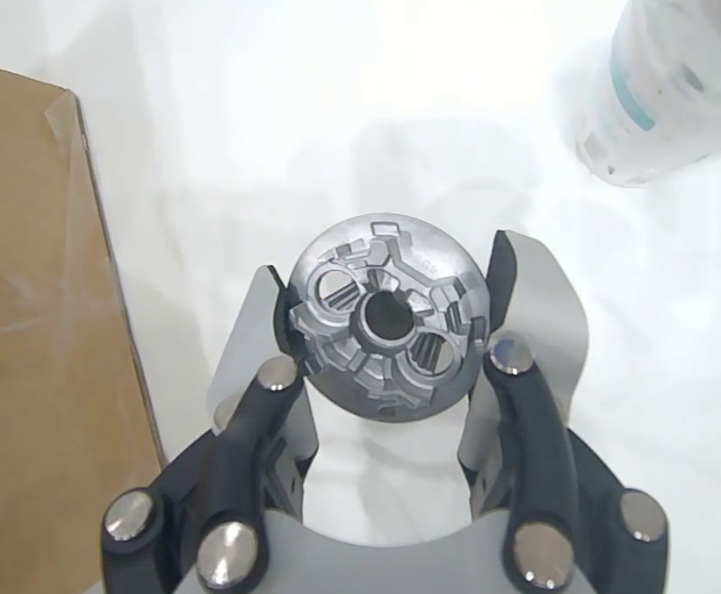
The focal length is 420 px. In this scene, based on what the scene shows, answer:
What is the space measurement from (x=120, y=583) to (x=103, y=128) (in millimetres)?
222

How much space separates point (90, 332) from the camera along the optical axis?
219 mm

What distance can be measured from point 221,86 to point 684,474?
0.247 m

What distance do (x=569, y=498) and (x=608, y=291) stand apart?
0.104m

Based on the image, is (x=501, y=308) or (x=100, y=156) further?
(x=100, y=156)

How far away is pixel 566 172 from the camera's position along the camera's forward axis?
0.469 feet

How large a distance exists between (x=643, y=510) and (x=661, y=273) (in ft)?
0.334

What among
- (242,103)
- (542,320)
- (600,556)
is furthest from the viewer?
(242,103)

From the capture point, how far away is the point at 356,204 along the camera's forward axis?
6.94 inches

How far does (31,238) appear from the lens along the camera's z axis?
0.199m

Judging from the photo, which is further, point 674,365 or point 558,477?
point 674,365

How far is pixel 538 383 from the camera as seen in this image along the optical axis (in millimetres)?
80

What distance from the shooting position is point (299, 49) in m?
0.173

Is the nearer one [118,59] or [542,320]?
[542,320]

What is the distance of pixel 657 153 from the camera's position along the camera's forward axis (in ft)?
0.298

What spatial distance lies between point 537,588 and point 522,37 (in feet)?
0.525

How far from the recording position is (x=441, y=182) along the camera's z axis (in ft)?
0.528

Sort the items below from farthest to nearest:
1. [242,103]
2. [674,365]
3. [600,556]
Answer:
[242,103], [674,365], [600,556]

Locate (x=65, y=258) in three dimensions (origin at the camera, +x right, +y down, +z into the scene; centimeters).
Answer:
(-14.0, -1.7, 21.2)

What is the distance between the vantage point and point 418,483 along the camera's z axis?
0.616 ft

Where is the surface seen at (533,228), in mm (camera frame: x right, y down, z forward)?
(64, -24, 151)

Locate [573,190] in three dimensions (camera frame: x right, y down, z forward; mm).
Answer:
(76, -37, 143)

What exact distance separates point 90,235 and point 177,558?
19.8 cm
